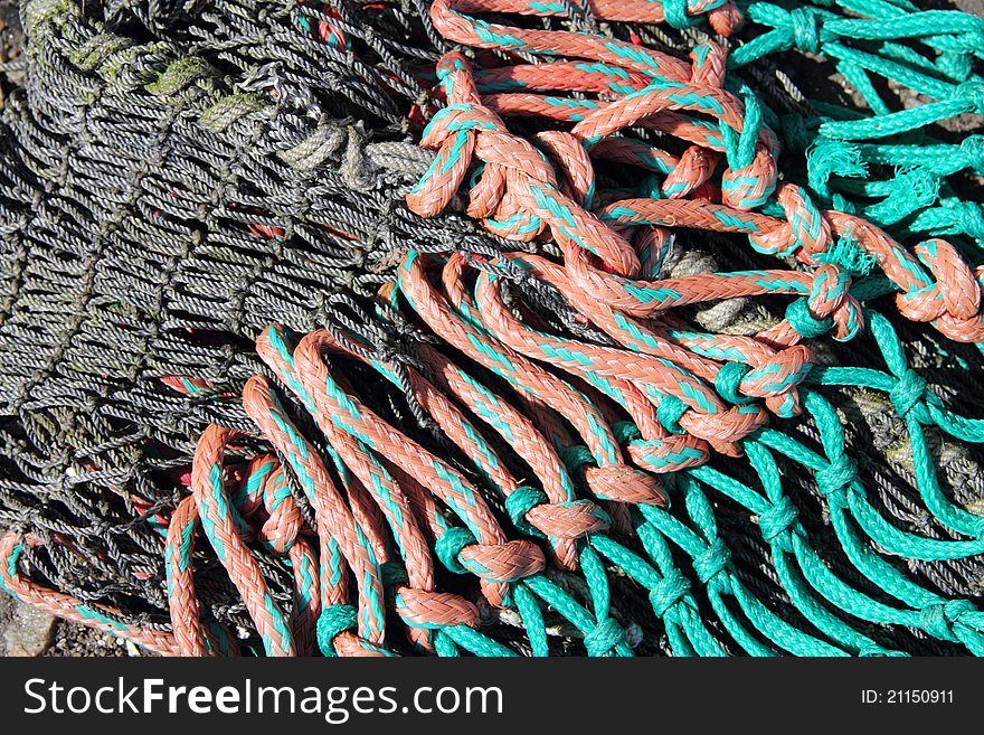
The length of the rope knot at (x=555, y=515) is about 48 millimeters.
